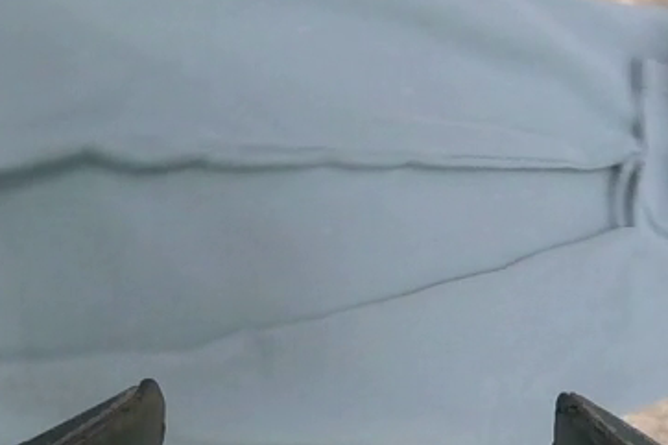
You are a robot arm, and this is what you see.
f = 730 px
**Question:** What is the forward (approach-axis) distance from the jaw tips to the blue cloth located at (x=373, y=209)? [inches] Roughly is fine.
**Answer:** 8 inches

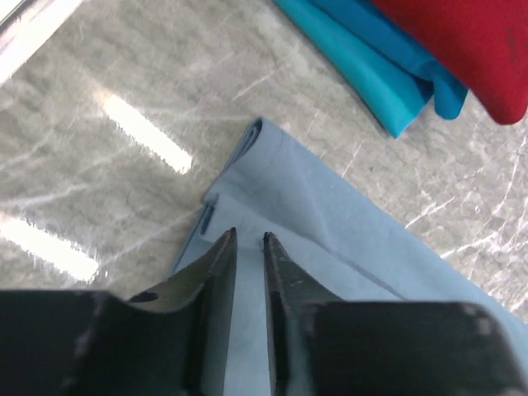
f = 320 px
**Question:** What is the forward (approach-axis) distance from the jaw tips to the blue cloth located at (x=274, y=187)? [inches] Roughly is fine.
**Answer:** 2 inches

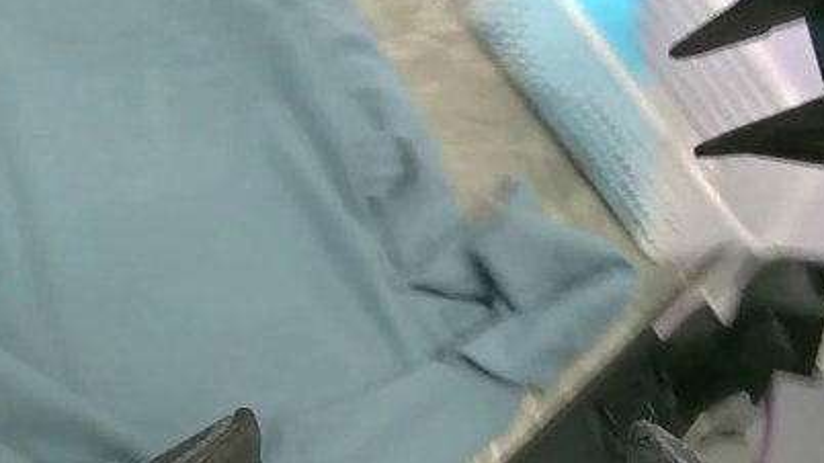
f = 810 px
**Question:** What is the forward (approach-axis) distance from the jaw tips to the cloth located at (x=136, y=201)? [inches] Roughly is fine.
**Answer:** 10 inches

